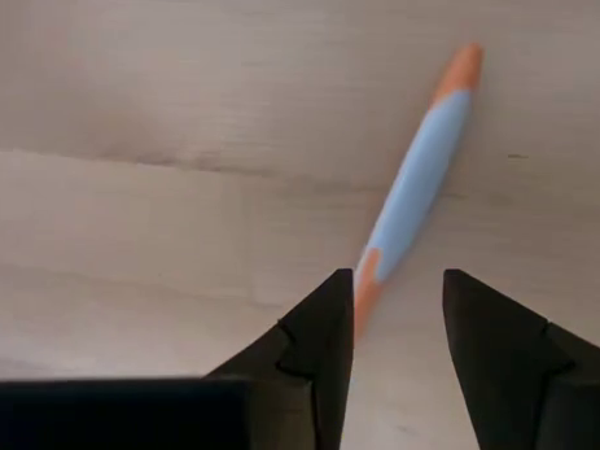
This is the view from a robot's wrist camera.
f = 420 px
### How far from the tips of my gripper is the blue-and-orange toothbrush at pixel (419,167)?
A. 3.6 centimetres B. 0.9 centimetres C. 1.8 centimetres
A. 3.6 centimetres

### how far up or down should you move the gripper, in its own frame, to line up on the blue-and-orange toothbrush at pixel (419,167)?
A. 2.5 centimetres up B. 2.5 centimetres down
A. 2.5 centimetres up

